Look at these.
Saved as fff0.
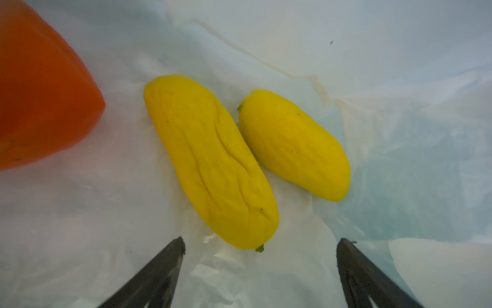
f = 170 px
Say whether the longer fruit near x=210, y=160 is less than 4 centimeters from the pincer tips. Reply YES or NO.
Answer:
NO
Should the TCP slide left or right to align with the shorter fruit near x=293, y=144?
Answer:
right
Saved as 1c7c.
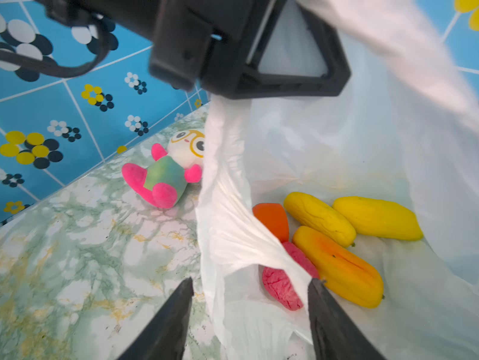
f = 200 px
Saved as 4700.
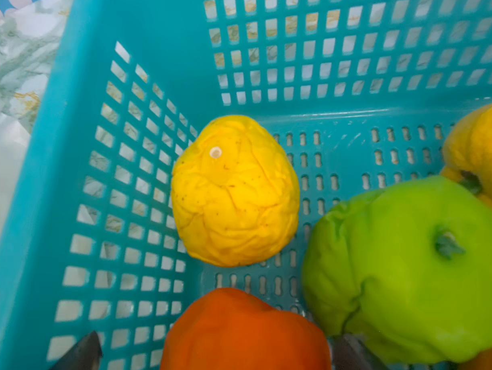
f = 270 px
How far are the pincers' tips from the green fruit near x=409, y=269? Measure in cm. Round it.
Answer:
7
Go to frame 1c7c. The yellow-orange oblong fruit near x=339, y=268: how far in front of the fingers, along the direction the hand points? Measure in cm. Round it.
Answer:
12
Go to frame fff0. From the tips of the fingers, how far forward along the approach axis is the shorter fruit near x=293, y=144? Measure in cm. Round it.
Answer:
5
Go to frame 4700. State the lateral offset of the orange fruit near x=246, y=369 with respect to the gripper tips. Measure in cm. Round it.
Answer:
right 1
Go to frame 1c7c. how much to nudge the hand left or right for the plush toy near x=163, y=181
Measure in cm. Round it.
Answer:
left 15
